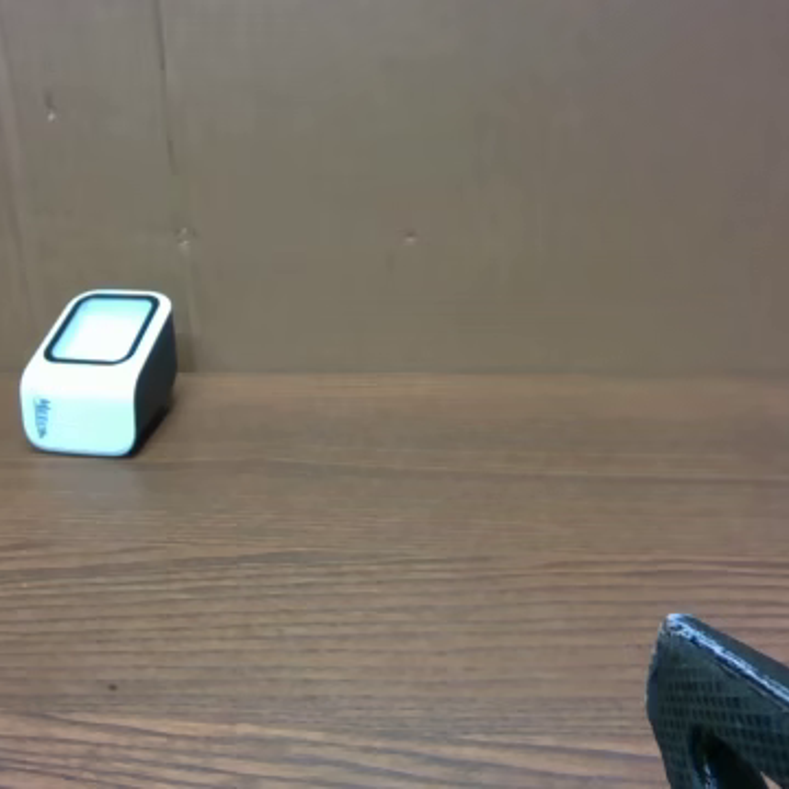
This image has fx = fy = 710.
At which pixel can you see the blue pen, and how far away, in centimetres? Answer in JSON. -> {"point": null, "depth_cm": null}
Hey, how wide's the scanner, in centimetres? Answer in JSON. -> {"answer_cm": 11.5}
